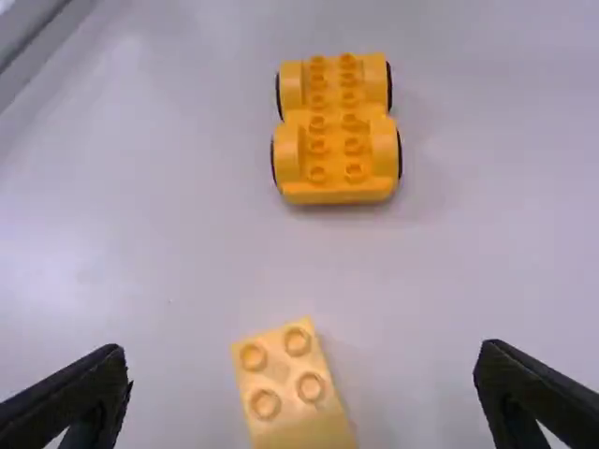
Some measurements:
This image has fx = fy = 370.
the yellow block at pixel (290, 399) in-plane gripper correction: left: 0.4 cm / down: 3.0 cm
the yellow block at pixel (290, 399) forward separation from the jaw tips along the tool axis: 1.3 cm
